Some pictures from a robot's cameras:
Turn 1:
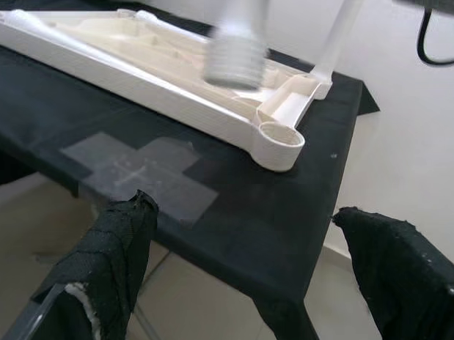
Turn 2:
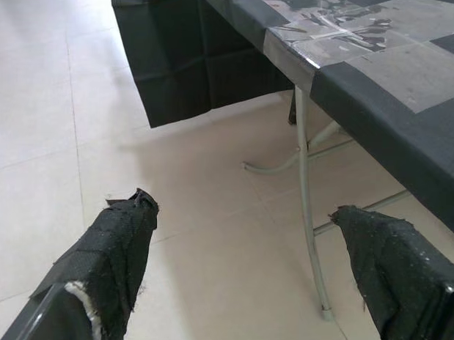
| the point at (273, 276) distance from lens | 80.3 centimeters |
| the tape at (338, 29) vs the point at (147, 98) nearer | The tape at (338, 29) |
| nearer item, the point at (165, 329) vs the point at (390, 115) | The point at (390, 115) |
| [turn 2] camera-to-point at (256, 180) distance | 102.0 centimeters |
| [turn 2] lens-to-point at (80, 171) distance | 110.2 centimeters |
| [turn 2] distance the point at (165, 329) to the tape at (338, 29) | 75.0 centimeters |
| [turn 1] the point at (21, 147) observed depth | 29.8 centimeters |
